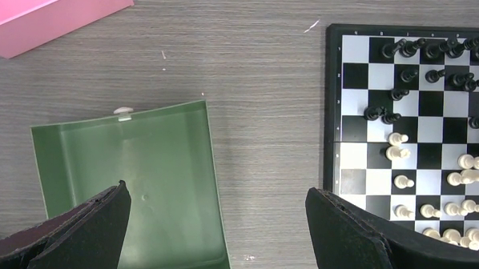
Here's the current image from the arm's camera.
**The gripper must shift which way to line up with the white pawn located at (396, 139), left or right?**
right

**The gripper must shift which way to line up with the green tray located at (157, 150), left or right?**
left

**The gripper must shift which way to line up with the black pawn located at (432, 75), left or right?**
right

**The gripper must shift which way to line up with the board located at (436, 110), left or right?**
right

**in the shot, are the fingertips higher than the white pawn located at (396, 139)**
no

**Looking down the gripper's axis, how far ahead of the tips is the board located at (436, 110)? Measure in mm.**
202

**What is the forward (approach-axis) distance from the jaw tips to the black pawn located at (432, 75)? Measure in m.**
0.229

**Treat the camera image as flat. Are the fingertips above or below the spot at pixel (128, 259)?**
above

